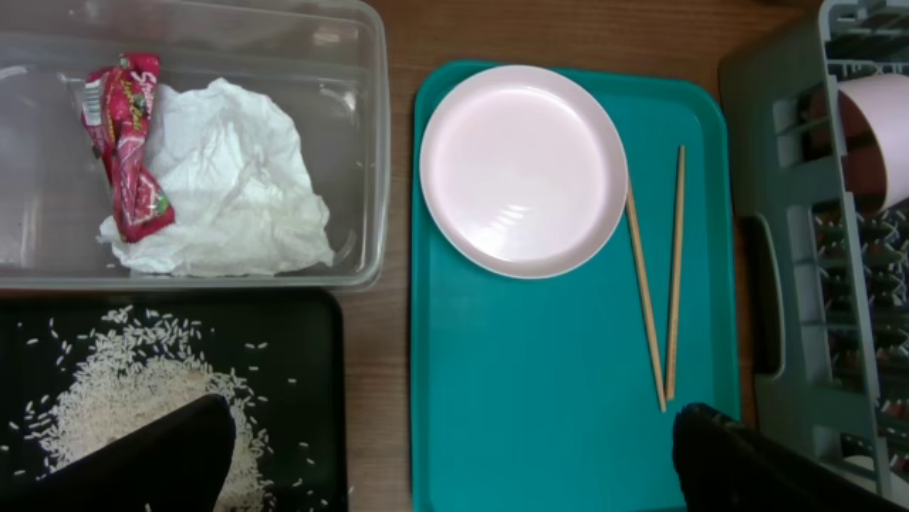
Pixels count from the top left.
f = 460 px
In the photo, does the small white bowl at column 521, row 151 appear to the left of the hand? No.
What distance along the pointing axis separates the jaws from the small white bowl at column 521, row 151? 0.344 m.
